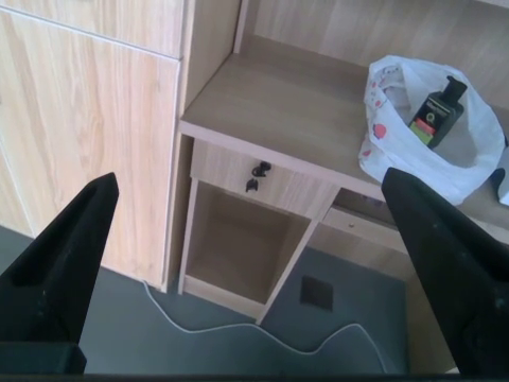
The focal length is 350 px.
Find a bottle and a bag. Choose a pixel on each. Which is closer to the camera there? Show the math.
Bottle: at (441, 110), depth ≈ 57.8 cm
Bag: at (455, 168), depth ≈ 46.8 cm
Comparison: 46.8 < 57.8
Closer: bag
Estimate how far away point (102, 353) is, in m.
0.878
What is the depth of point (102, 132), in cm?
63.1
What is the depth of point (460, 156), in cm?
57.5
